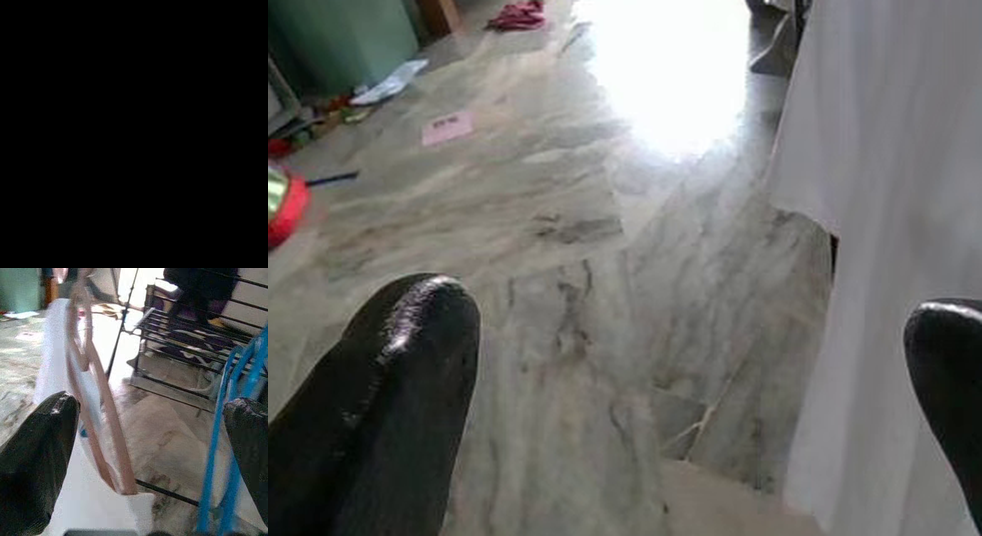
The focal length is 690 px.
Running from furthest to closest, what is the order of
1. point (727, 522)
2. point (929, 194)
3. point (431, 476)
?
point (727, 522) > point (929, 194) > point (431, 476)

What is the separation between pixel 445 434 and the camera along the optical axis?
0.087 meters

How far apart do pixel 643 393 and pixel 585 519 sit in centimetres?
20.2

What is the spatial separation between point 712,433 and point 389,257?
785mm

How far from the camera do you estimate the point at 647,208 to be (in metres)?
1.324

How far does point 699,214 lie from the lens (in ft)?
4.196

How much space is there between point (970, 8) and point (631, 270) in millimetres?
891

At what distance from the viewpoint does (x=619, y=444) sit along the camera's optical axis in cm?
95.1

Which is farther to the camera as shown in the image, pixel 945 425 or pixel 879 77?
pixel 879 77

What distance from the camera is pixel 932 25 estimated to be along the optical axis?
1.206ft

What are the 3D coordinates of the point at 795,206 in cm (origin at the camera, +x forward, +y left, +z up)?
(55.3, -14.0, 5.0)

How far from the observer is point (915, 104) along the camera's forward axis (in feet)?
1.290

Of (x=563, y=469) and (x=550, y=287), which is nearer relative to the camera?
(x=563, y=469)

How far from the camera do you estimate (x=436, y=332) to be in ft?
0.277

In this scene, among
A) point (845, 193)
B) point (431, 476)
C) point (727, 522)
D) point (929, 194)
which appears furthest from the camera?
point (727, 522)

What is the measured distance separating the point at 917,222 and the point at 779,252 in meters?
0.751

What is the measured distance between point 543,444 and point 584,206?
21.45 inches

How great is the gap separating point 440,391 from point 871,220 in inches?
16.92

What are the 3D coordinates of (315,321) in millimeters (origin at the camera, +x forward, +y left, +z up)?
(1284, 573, -101)

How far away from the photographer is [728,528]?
32.86 inches

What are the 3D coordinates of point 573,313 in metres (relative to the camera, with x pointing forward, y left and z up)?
(1.154, 0.086, -0.078)

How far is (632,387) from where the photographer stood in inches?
40.00

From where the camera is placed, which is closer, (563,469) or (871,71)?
(871,71)
